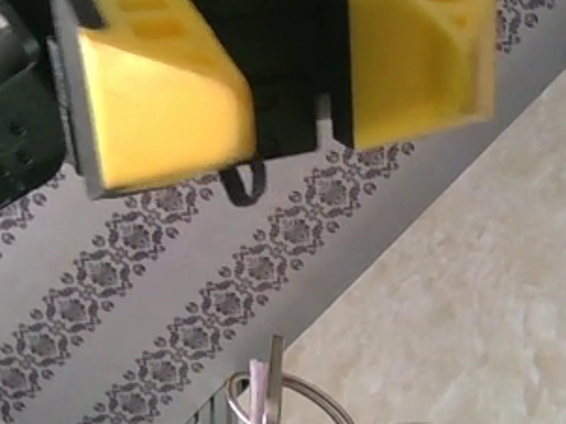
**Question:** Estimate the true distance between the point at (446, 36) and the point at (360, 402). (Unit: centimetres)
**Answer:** 52.9 cm.

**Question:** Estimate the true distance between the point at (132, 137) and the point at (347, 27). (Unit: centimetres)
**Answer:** 8.3 cm.

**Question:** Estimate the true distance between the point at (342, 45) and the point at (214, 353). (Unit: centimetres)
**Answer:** 70.4 cm.

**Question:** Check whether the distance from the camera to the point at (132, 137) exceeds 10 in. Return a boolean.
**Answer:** False

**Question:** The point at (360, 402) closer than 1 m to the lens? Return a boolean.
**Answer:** True

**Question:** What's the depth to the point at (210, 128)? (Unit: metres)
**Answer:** 0.142 m.

